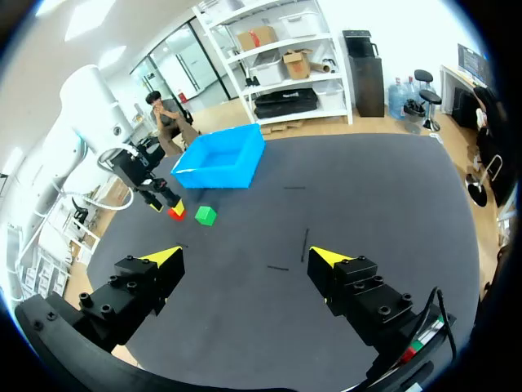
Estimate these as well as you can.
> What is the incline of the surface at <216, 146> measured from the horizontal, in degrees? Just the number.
86
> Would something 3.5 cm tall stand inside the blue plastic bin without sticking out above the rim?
yes
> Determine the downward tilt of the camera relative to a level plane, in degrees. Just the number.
47
